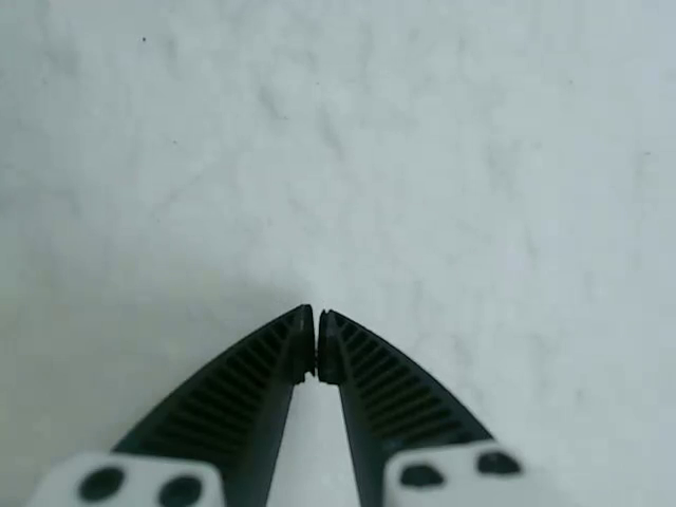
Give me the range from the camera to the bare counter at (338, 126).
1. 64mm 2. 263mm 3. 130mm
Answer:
3. 130mm
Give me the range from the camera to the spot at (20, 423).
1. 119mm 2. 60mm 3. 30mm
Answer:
1. 119mm
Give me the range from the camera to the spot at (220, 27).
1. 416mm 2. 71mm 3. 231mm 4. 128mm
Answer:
4. 128mm
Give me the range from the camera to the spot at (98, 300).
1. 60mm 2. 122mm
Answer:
2. 122mm
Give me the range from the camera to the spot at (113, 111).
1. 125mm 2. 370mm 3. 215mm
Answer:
1. 125mm
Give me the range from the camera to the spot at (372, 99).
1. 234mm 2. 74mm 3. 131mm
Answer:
3. 131mm
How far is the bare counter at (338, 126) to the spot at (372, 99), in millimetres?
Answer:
12mm.
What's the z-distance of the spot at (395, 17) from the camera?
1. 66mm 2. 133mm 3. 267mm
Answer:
2. 133mm
